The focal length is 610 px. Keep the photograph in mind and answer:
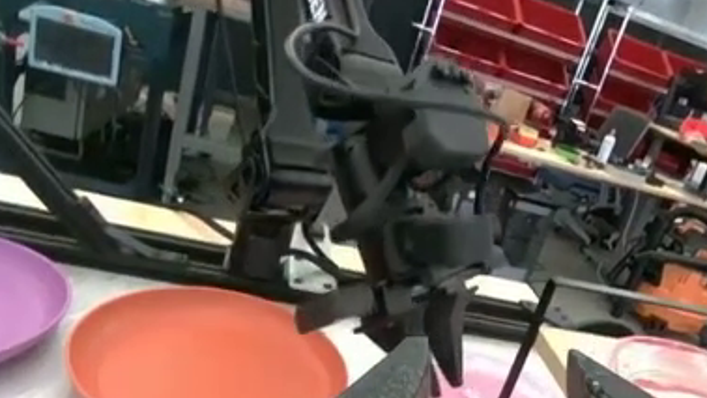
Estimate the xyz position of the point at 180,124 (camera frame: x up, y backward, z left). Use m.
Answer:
(0.298, -2.617, 0.695)

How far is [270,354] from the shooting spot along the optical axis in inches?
19.20

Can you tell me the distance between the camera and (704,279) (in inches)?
108.74

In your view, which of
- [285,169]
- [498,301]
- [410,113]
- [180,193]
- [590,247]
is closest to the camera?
[410,113]

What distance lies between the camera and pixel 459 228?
41.5 cm

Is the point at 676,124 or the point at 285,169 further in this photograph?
the point at 676,124

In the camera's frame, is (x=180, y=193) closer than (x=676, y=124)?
Yes

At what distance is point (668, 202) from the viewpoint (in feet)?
10.394

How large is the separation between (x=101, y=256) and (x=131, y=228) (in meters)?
0.063

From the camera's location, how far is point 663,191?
9.678 feet

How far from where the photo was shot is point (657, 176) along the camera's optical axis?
10.800 ft

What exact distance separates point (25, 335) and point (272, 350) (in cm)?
17.2

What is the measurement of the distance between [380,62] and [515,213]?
2519 millimetres

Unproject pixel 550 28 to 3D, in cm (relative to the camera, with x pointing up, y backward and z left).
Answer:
(112.5, -397.8, -131.3)

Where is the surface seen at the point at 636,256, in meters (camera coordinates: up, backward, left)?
(-0.278, -2.782, -1.380)

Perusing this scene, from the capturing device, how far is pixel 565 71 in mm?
3995

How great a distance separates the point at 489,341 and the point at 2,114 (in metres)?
0.485

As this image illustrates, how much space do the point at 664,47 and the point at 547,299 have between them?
4682mm

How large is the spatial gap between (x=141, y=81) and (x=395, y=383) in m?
2.561

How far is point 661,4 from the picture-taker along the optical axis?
15.246ft

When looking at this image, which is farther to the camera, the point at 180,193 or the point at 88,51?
the point at 180,193

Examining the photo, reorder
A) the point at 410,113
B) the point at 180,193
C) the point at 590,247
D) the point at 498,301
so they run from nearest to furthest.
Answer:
1. the point at 410,113
2. the point at 498,301
3. the point at 180,193
4. the point at 590,247

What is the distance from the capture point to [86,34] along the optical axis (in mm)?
2278
